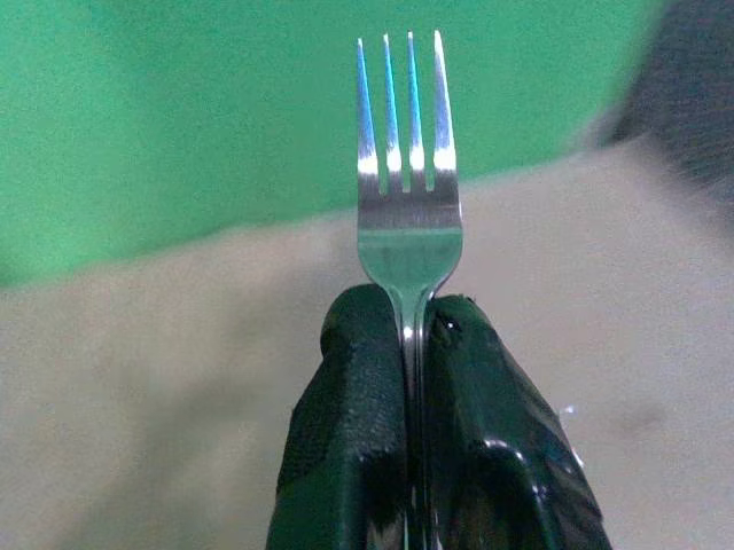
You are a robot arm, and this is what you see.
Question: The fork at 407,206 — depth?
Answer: 4.4 in

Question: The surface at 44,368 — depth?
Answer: 8.3 in

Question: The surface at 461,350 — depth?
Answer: 2.8 in

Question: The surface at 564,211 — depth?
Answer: 10.6 in

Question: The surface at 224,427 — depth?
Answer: 7.5 in

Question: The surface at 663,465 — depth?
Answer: 6.8 in

